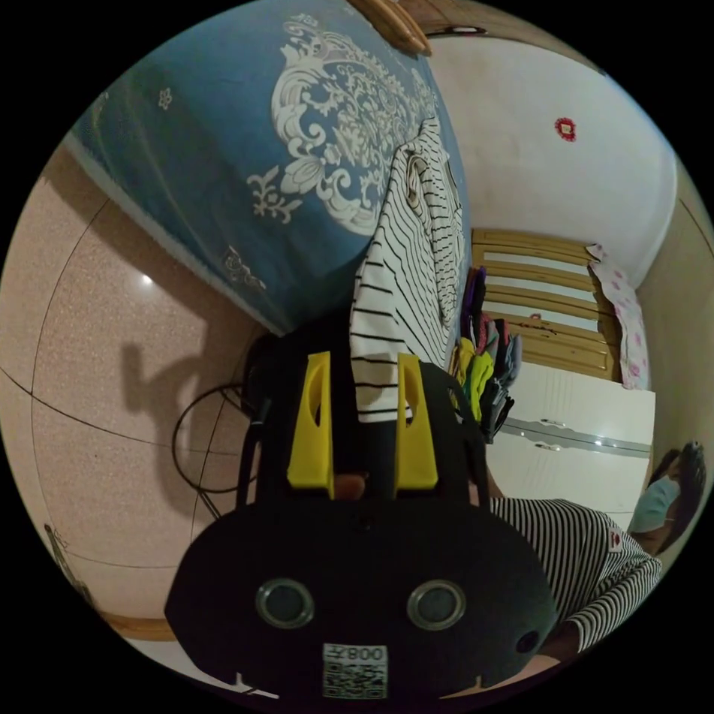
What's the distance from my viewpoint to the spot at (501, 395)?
146.8 cm.

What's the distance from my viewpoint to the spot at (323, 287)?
32.0 cm.

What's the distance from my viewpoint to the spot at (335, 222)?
22.0 cm.

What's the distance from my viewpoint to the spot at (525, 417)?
163.1 cm.

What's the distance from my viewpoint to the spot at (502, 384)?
157.8 cm.

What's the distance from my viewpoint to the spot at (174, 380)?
59.3 cm.

